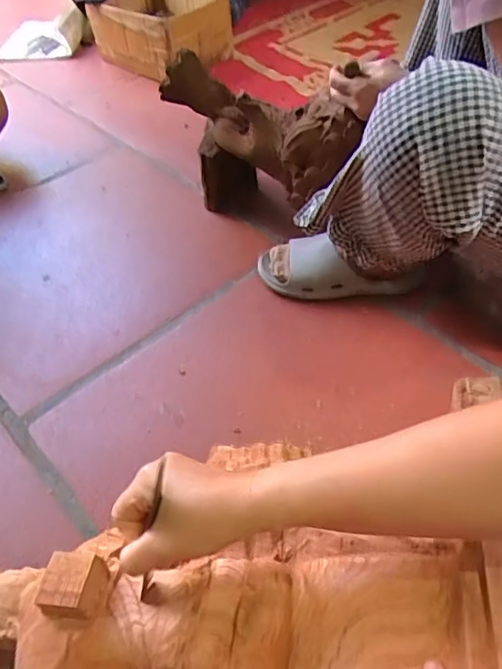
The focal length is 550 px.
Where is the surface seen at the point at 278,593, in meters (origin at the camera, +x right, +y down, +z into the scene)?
(0.020, 0.190, 0.407)

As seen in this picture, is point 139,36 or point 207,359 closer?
point 207,359

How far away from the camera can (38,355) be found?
792 millimetres

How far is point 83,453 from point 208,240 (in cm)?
43.8

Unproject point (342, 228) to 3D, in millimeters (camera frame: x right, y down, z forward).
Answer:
(111, -129, 675)

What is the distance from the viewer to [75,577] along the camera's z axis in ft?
1.424

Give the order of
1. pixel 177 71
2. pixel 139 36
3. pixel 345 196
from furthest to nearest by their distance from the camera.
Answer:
pixel 139 36, pixel 177 71, pixel 345 196

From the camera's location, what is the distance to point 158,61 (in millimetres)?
1333

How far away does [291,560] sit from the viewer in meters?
0.444

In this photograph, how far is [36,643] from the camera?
1.382 ft

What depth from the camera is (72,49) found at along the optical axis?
1474 millimetres

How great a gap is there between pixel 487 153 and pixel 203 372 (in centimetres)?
44.9

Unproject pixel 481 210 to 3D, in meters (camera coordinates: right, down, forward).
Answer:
(0.194, -0.105, 0.470)

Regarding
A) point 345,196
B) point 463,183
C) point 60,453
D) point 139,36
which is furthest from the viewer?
point 139,36

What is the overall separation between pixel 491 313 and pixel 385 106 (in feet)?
1.373

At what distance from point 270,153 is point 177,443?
0.448m

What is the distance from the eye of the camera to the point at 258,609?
0.392 metres

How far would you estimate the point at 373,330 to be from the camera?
2.583ft

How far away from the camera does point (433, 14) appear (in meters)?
0.827

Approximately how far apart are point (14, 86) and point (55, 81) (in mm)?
100

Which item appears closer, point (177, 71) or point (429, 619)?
point (429, 619)

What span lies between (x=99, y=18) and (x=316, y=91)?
55.8 centimetres
